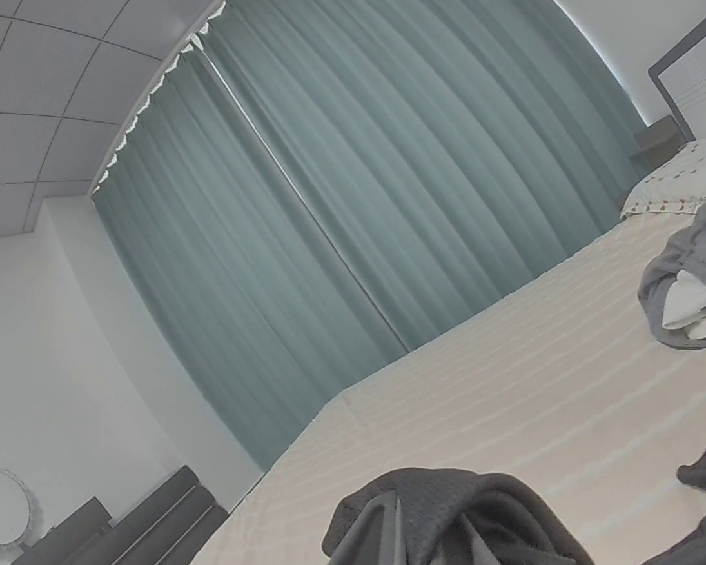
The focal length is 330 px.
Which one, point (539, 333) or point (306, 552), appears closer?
point (306, 552)

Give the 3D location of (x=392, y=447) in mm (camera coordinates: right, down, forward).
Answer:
(80, 359, 674)

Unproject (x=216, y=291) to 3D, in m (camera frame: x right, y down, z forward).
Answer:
(-0.936, 0.051, 2.246)

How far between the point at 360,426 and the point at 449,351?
15.44 inches

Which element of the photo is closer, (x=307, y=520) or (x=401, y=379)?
(x=307, y=520)

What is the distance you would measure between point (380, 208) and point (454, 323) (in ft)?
2.360

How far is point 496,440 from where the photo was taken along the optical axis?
0.455 metres

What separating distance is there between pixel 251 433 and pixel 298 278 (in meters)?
1.326

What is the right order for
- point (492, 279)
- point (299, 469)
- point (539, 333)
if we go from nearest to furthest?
point (539, 333), point (299, 469), point (492, 279)

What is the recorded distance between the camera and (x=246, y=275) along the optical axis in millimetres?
2128

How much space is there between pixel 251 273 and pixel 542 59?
6.618ft

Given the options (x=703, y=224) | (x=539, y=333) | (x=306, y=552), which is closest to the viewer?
(x=703, y=224)

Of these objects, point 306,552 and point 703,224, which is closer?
point 703,224

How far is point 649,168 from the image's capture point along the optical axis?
1.216m

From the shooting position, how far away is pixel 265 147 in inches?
75.76

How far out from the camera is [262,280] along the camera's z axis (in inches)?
82.25

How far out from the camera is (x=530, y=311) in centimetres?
90.9

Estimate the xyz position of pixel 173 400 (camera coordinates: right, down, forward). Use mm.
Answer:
(-1363, 834, 2277)

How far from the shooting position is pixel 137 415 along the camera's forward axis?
2106 millimetres

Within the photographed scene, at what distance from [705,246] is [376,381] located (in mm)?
1229

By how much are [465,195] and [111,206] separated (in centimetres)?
277.7

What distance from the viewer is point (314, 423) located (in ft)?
4.464

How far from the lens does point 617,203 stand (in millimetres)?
1310
